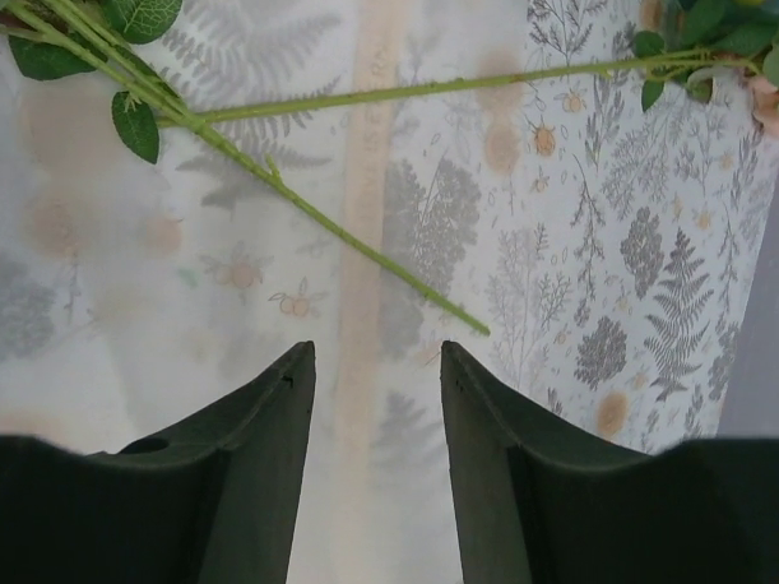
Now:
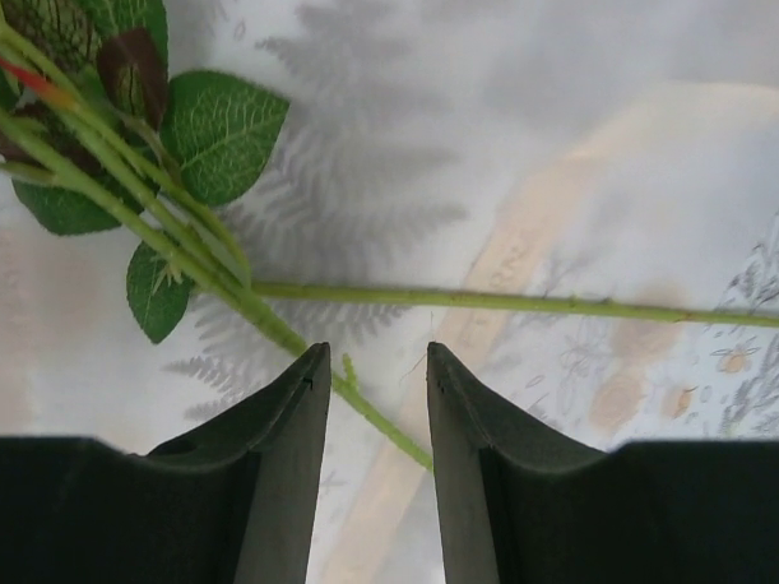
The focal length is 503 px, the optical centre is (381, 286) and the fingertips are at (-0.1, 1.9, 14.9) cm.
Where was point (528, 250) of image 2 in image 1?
[388, 43]
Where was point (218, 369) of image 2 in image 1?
[213, 165]
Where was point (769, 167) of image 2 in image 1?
out of view
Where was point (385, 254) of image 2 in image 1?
[297, 58]
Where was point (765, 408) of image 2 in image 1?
[614, 137]
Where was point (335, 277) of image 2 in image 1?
[269, 80]
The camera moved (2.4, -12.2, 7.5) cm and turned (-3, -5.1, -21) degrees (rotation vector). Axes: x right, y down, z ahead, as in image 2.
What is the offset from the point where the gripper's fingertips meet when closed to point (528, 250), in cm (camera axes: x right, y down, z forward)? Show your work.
Same point in image 1: (388, 43)
Lens distortion: small
With the camera's turn undone = (388, 43) rotated by (3, 5.1, 21) degrees = (528, 35)
Parallax in y = 35 − 250 = -215 px
Pixels from centre = 35 − 286 = -251 px
Depth = (focal length × move down − pixels from centre × move ahead) ÷ parallax = (503 × (-12.2) − (-251) × 7.5) ÷ (-215) = (-6136.6 − (-1882.5)) ÷ (-215) = -4254.1 ÷ (-215) = 19.8 cm
Right of the camera = (x − centre x) × depth ÷ focal length = (528 − 381) × 19.8 ÷ 503 = 5.8 cm
Down from the camera = (y − centre y) × depth ÷ focal length = (250 − 286) × 19.8 ÷ 503 = -1.4 cm
Offset = (right, down, depth) − fingertips = (5.8, -1.4, 19.8) − (-0.1, 1.9, 14.9) = (5.9, -3.3, 4.9) cm
Would the fingertips close on that exact spot? no
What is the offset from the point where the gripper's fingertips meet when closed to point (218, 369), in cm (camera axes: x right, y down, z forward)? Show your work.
Same point in image 1: (213, 165)
Lens distortion: small
With the camera's turn undone = (213, 165) rotated by (3, 5.1, 21) degrees = (317, 96)
Parallax in y = 96 − 369 = -273 px
Pixels from centre = 96 − 286 = -190 px
Depth = (focal length × move down − pixels from centre × move ahead) ÷ parallax = (503 × (-12.2) − (-190) × 7.5) ÷ (-273) = (-6136.6 − (-1425)) ÷ (-273) = -4711.6 ÷ (-273) = 17.3 cm
Right of the camera = (x − centre x) × depth ÷ focal length = (218 − 381) × 17.3 ÷ 503 = -5.6 cm
Down from the camera = (y − centre y) × depth ÷ focal length = (369 − 286) × 17.3 ÷ 503 = 2.9 cm
Offset = (right, down, depth) − fingertips = (-5.6, 2.9, 17.3) − (-0.1, 1.9, 14.9) = (-5.5, 1.0, 2.4) cm
Would the fingertips close on that exact spot? no
